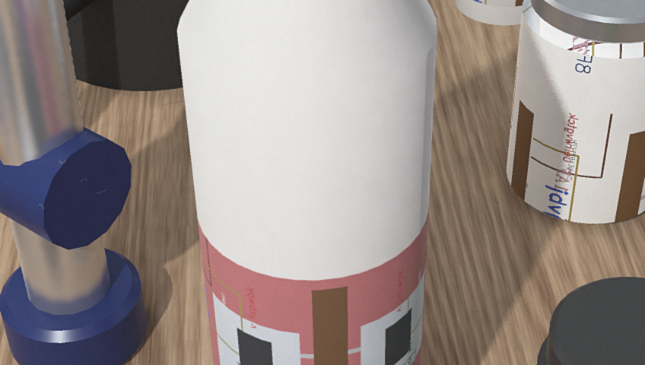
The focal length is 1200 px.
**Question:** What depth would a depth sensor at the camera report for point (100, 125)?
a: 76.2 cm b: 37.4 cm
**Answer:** a

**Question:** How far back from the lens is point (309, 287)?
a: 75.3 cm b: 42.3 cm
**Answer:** b

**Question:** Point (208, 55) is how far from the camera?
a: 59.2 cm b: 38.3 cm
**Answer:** b

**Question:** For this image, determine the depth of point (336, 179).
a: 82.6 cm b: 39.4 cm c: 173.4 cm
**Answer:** b

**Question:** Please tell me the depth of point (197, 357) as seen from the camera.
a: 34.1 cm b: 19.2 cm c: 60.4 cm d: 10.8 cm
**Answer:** c

